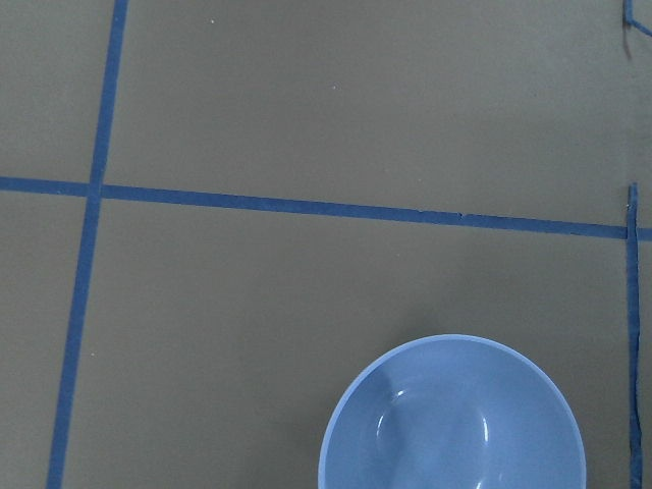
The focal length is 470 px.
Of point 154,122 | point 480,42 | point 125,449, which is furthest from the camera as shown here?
point 480,42

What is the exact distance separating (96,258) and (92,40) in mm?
168

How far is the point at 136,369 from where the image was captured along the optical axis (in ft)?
1.087

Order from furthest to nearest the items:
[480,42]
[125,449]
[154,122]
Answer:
1. [480,42]
2. [154,122]
3. [125,449]

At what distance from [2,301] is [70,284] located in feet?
0.156

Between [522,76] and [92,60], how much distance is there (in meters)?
0.336

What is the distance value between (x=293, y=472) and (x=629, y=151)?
0.357 m

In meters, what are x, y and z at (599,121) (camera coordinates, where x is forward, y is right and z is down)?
(0.380, 0.220, -0.101)

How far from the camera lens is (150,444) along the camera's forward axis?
0.326 m

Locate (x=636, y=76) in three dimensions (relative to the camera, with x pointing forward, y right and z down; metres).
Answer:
(0.388, 0.256, -0.140)

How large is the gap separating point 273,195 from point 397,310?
126 mm

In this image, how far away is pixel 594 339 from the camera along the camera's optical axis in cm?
35.4

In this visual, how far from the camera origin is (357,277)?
0.349m

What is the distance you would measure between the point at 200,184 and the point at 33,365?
17.0cm

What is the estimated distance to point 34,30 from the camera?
1.173 feet

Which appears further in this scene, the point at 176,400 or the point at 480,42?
the point at 480,42

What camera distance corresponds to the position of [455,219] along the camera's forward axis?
36.0 cm

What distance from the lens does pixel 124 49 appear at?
360 mm

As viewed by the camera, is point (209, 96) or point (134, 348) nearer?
point (134, 348)

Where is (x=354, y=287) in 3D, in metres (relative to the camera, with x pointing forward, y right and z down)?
(0.348, 0.021, 0.030)

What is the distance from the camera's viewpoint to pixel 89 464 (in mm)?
322

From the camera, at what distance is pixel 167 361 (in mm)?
333

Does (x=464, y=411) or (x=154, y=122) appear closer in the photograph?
(x=464, y=411)
